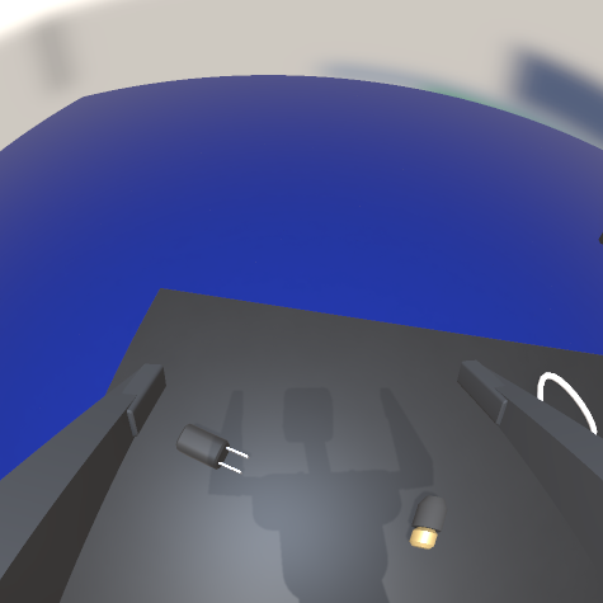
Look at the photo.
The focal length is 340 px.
How far is the plug at (428, 522) from the end of the gripper fingers (m)? Round it. Use a full sentence.
Answer:
From the fingertips, the distance to the plug at (428, 522) comes to 0.16 meters.
How far forward until the jaws are level with the plug at (206, 447) (m)? Round it. Use a full sentence.
Answer:
The plug at (206, 447) lies ahead of the gripper tips, along the gripper axis, by 0.08 meters.
Work out how far left or right the surface at (452, 543) is from the claw. (in m) Round it. Use a full sentence.
Answer:
I need to move sideways to line up with the surface at (452, 543), and the move is 0.11 meters to the right.
left shift needed to align gripper with the plug at (206, 447)? True or false?
Answer:
true
need to line the fingers up with the surface at (227, 377), which way, left or right? Use a full sentence.
Answer:
The surface at (227, 377) is positioned to the gripper's left.
